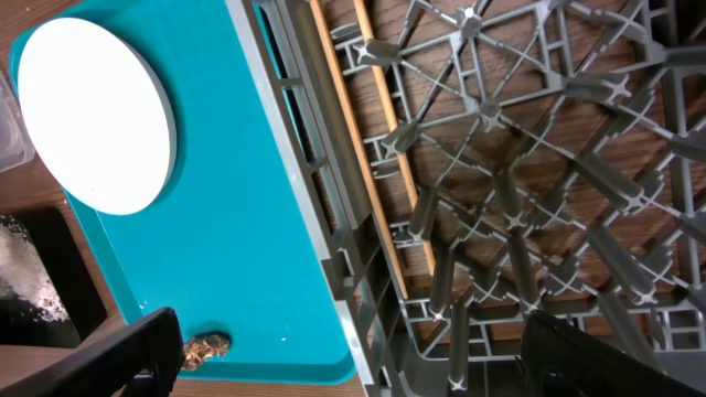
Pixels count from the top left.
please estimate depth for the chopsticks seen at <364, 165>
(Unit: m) Looks like 0.275 meters.
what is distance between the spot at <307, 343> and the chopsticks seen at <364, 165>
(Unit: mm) They're about 219 millimeters apart.
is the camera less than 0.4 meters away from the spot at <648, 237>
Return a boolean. true
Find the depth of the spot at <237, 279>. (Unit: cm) The depth is 38.3 centimeters.
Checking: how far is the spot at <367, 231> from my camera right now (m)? The spot at <367, 231> sits about 0.288 meters away.
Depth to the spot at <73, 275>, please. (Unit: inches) Somewhere near 17.3 inches.
